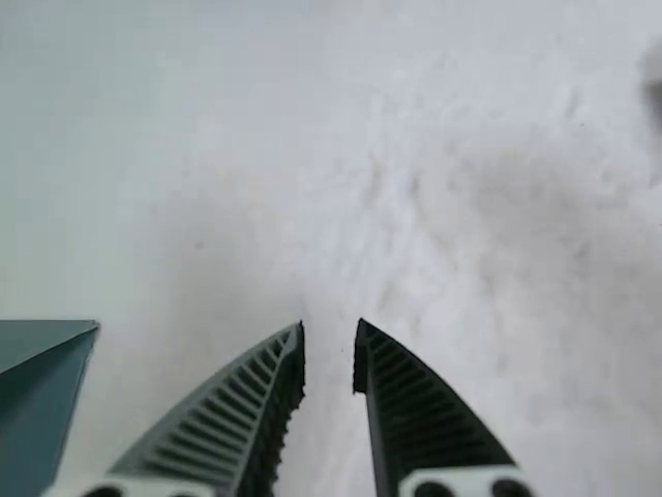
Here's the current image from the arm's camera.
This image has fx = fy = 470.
Prompt: Depth reading at the spot at [535, 75] in inches? Round it. Just the number.
Response: 8

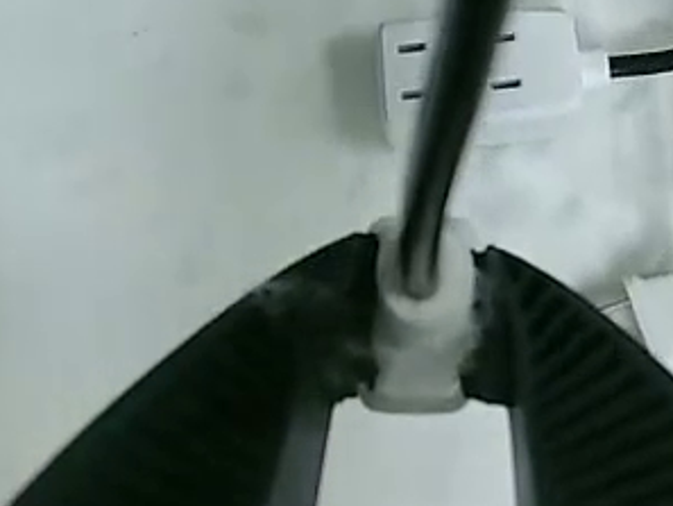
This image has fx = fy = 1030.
Prompt: Depth reading at the spot at [646, 17] in inches? Round it. Just the number.
Response: 10

